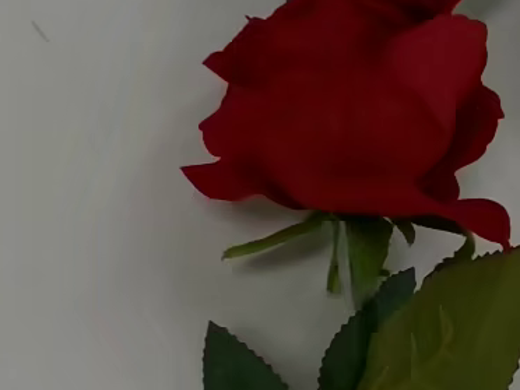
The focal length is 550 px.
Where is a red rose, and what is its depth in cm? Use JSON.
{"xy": [350, 111], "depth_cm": 12.7}
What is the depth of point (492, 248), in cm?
19.8
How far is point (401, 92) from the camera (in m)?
0.13
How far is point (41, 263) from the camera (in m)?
0.17
